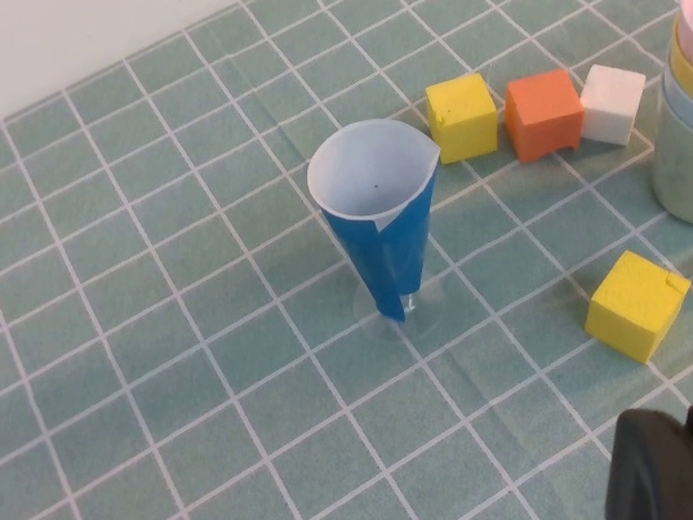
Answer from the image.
Estimate the camera's range to the point at (550, 18). Roughly is fine. Tell me briefly.
=> Depth: 54 cm.
how far is the point at (265, 223) from the point at (550, 18) in real life
Roughly is fine. Tell me briefly.
=> About 24 cm.
Estimate the camera's range to the point at (265, 223). Roughly is fine. Tell me briefly.
=> About 48 cm from the camera.
